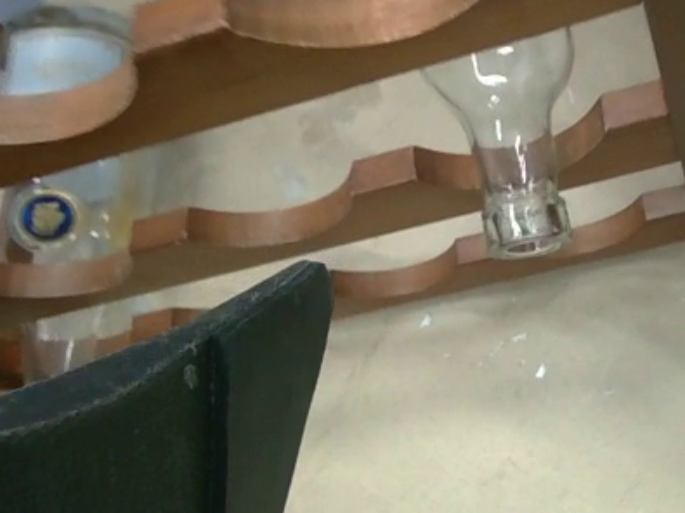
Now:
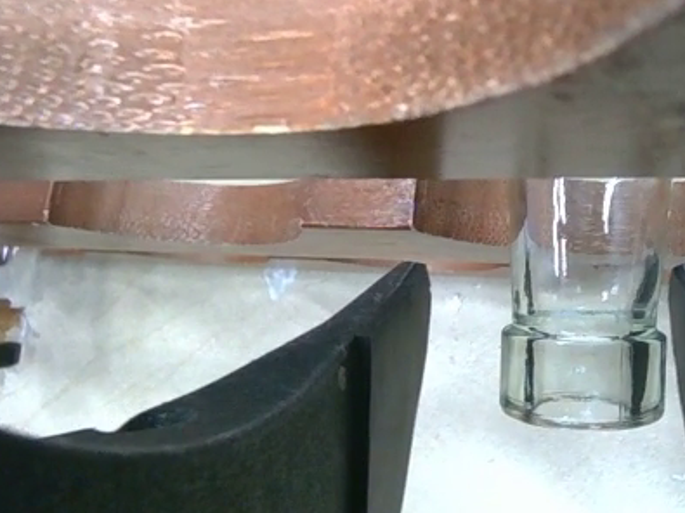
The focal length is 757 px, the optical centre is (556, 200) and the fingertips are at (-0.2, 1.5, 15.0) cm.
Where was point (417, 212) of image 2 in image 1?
[417, 171]
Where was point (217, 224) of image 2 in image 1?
[290, 237]
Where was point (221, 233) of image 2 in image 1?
[296, 241]
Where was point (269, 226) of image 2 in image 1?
[323, 222]
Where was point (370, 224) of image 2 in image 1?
[392, 183]
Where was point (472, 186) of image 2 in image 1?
[445, 158]
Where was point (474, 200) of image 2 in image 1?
[443, 165]
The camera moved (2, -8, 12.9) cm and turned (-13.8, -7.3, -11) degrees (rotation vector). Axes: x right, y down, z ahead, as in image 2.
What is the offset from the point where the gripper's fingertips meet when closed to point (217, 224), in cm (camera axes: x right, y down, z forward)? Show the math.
Same point in image 1: (290, 237)
Lens distortion: small
With the camera's turn undone = (290, 237) rotated by (13.8, 7.3, 11) degrees = (404, 13)
Disparity in y = 13 − 224 = -211 px
Pixels from centre = 13 − 200 = -187 px
Depth = (focal length × move down − pixels from centre × move ahead) / disparity = (757 × (-8) − (-187) × 12.9) / (-211) = (-6056 − (-2412.3)) / (-211) = -3643.7 / (-211) = 17.3 cm
Right of the camera = (x − centre x) × depth / focal length = (217 − 556) × 17.3 / 757 = -7.7 cm
Down from the camera = (y − centre y) × depth / focal length = (224 − 200) × 17.3 / 757 = 0.5 cm
Offset = (right, down, depth) − fingertips = (-7.7, 0.5, 17.3) − (-0.2, 1.5, 15.0) = (-7.5, -1.0, 2.3) cm
Between the fingers? no
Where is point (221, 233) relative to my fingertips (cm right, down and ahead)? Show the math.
Same point in image 1: (296, 241)
Lens distortion: small
With the camera's turn undone = (296, 241) rotated by (13.8, 7.3, 11) degrees = (409, 18)
Disparity in y = 18 − 233 = -215 px
Pixels from centre = 18 − 200 = -182 px
Depth = (focal length × move down − pixels from centre × move ahead) / disparity = (757 × (-8) − (-182) × 12.9) / (-215) = (-6056 − (-2347.8)) / (-215) = -3708.2 / (-215) = 17.2 cm
Right of the camera = (x − centre x) × depth / focal length = (221 − 556) × 17.2 / 757 = -7.6 cm
Down from the camera = (y − centre y) × depth / focal length = (233 − 200) × 17.2 / 757 = 0.7 cm
Offset = (right, down, depth) − fingertips = (-7.6, 0.7, 17.2) − (-0.2, 1.5, 15.0) = (-7.4, -0.8, 2.2) cm
Between the fingers? no
